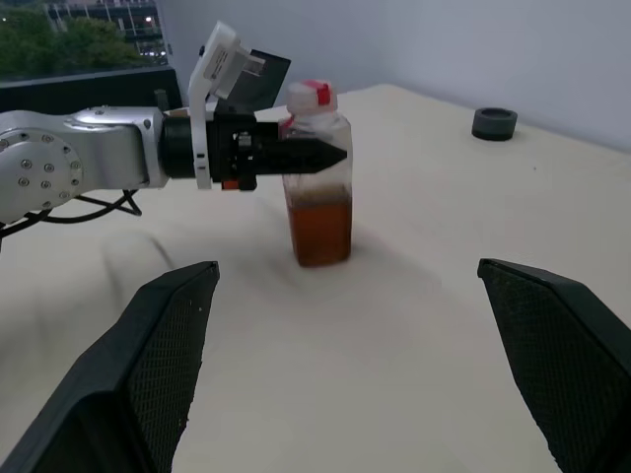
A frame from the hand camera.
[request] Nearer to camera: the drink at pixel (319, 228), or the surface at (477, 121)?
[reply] Looking at the drink at pixel (319, 228) and the surface at (477, 121), the camera sits closer to the drink at pixel (319, 228).
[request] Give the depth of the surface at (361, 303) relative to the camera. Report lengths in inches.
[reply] The distance from the camera to the surface at (361, 303) is 12.9 inches.
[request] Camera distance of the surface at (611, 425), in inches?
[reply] Along the camera's viewing axis, the surface at (611, 425) is 2.4 inches out.
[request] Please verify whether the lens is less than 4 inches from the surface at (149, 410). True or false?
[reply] true
